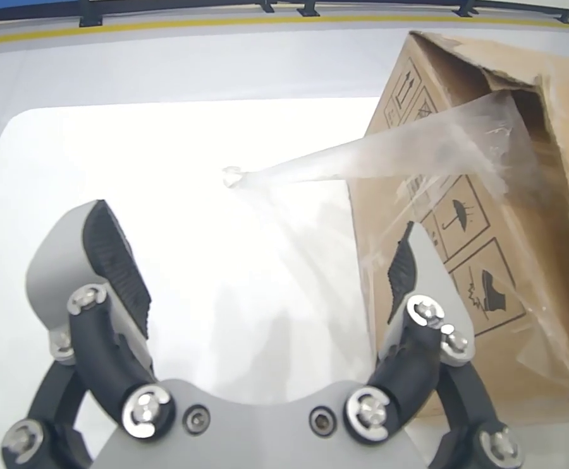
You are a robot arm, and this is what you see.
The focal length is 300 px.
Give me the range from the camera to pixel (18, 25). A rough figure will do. I'd say 152 cm.
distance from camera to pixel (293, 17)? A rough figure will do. It's about 199 cm away.
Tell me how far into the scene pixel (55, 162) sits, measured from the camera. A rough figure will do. 30 cm from the camera.
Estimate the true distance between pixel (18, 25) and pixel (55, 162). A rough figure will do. 219 cm
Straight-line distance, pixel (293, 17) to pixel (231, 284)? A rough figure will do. They're about 233 cm apart.
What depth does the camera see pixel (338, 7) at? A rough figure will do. It's about 215 cm away.
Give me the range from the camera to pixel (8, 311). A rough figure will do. 22 cm or so.
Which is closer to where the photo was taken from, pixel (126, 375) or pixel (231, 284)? Pixel (126, 375).
